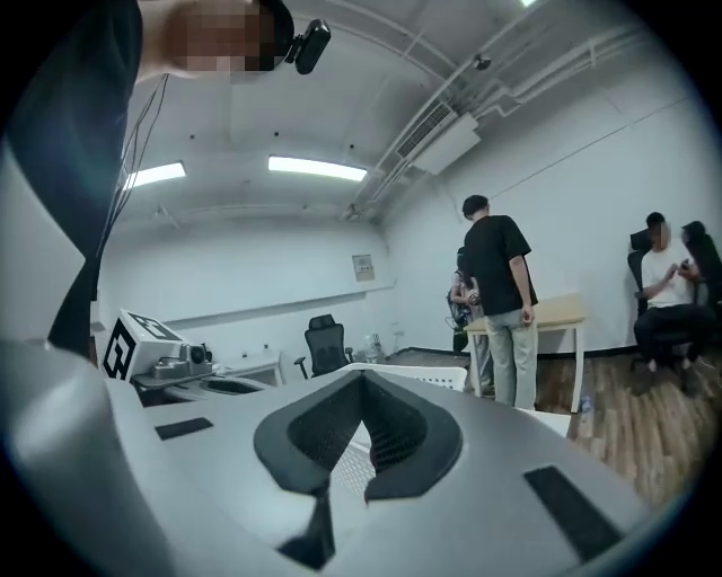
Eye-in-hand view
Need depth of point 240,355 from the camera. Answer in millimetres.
2259 millimetres

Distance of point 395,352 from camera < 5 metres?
yes

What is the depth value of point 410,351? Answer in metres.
3.395 metres

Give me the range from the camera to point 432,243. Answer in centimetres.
276.2 centimetres

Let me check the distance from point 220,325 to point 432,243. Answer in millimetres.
3735 millimetres

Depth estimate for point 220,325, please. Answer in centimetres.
221.0 centimetres

